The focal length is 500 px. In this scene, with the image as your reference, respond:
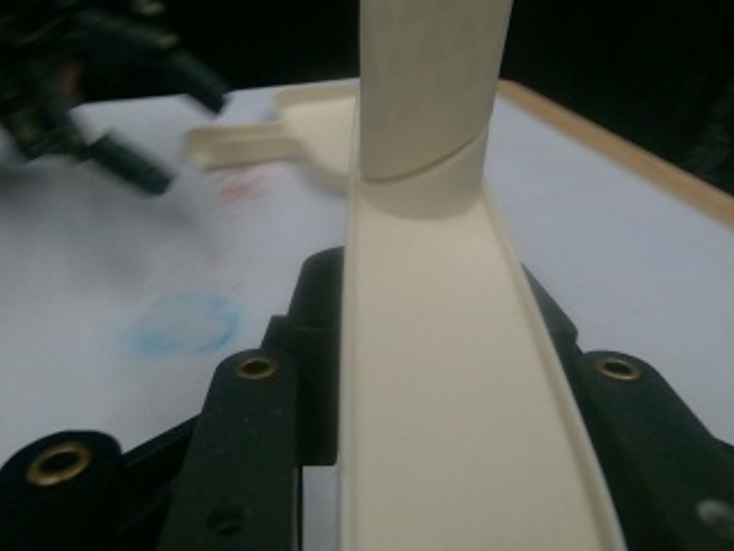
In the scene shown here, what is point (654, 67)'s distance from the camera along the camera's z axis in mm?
1309

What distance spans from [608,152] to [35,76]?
47.7cm

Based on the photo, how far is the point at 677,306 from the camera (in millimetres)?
302

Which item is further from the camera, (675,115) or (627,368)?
(675,115)

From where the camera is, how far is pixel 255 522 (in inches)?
1.90

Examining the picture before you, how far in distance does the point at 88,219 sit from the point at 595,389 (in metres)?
0.327

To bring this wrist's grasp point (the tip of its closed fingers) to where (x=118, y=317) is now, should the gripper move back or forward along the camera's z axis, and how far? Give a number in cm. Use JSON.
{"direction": "forward", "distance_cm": 14.3}

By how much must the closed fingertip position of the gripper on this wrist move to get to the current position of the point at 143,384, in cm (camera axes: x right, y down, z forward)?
(-11.0, 4.3, 11.3)

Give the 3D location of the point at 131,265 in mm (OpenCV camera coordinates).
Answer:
(-135, -6, 286)

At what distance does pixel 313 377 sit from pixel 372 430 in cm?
1.6

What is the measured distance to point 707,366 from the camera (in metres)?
0.266

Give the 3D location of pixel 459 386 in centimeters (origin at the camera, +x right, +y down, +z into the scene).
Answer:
(1.3, 1.6, 7.2)

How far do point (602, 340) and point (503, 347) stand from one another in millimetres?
227

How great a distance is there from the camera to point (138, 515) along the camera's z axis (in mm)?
63

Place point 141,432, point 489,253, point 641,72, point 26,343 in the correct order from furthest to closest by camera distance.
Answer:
point 641,72
point 26,343
point 141,432
point 489,253

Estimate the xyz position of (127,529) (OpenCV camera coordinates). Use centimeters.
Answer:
(-2.9, 3.1, 6.1)

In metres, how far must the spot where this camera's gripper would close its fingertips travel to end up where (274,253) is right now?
0.205

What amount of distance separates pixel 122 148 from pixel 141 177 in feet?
0.054

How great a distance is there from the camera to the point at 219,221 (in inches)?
12.81

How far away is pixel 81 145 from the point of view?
246 mm

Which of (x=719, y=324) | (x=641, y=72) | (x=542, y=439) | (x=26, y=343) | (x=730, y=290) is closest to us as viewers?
(x=542, y=439)

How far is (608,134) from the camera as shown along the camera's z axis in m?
0.533

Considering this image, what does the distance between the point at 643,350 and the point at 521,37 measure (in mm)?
1235

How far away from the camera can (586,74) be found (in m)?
1.321

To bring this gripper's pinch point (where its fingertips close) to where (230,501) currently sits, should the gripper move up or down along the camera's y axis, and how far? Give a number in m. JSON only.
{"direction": "down", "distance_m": 0.017}

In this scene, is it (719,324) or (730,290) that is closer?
(719,324)

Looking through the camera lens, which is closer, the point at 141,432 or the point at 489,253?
the point at 489,253
